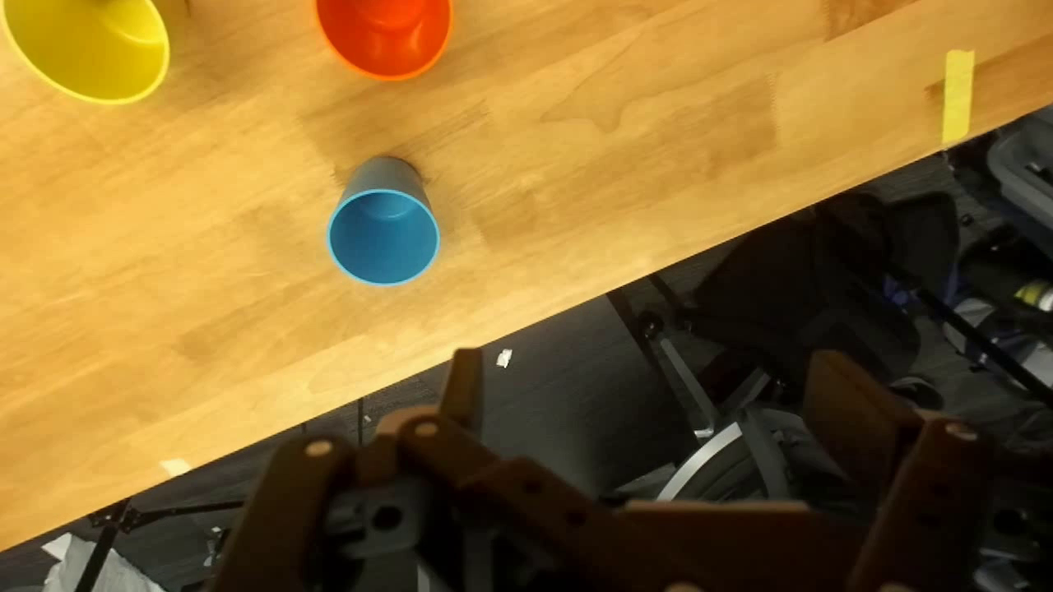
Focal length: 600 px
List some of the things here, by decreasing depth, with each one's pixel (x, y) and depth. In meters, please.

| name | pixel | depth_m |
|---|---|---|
| black tripod | [120, 517] | 1.331 |
| blue cup | [383, 229] | 0.490 |
| orange cup | [380, 39] | 0.400 |
| yellow cup | [110, 52] | 0.379 |

